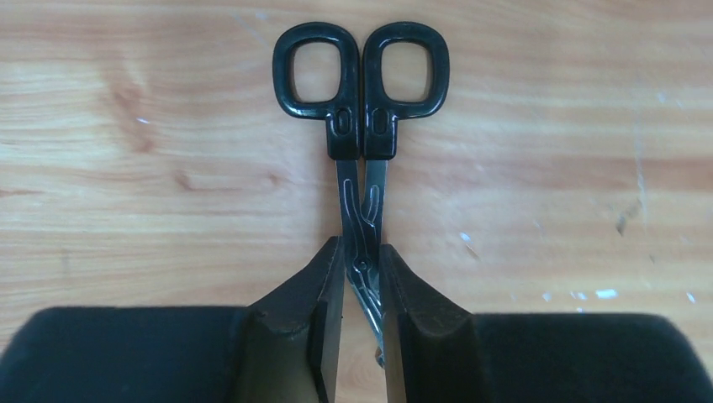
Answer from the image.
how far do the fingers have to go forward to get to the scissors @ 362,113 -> 0.031 m.
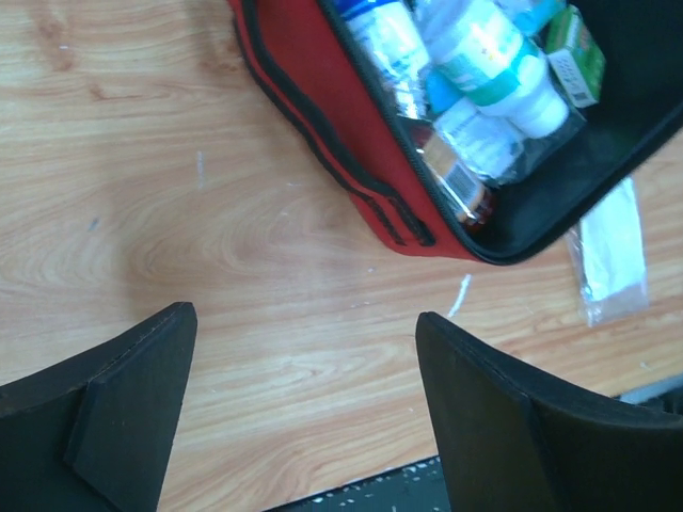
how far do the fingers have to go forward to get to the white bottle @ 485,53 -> 0.173 m.
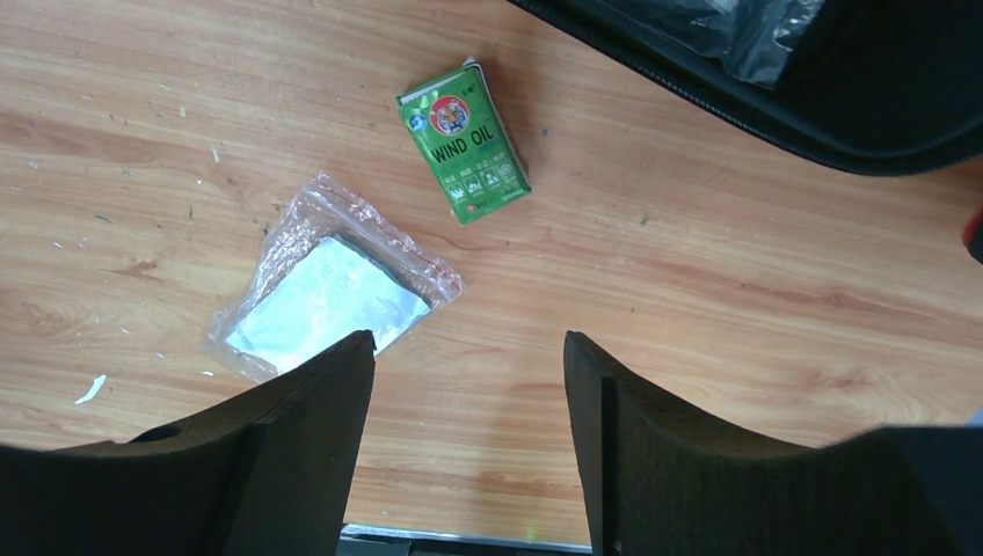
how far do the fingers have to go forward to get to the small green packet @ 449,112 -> 0.088 m.
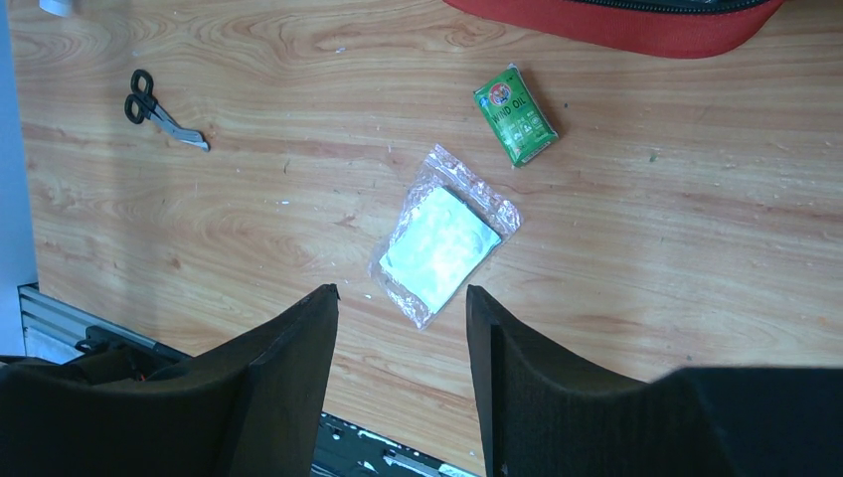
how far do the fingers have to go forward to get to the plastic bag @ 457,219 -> 0.146 m.
